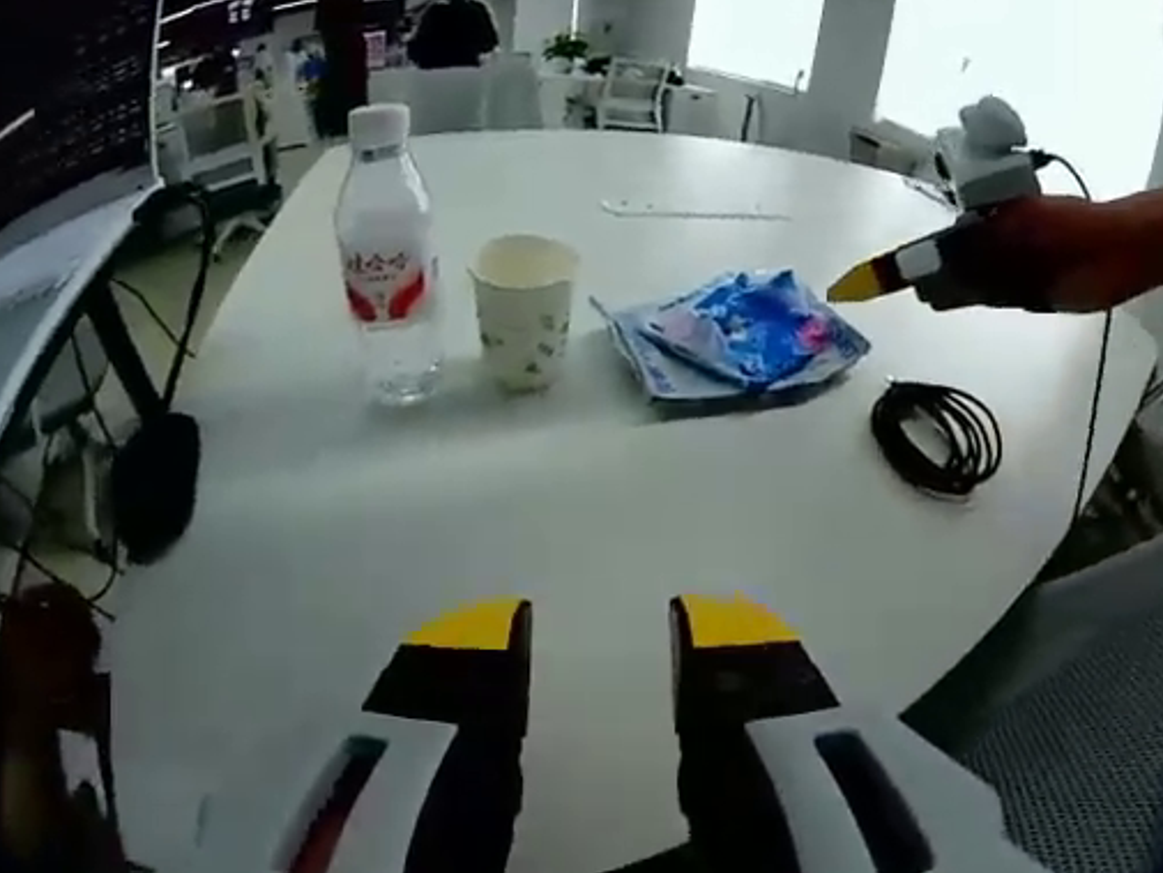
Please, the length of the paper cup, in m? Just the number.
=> 0.100
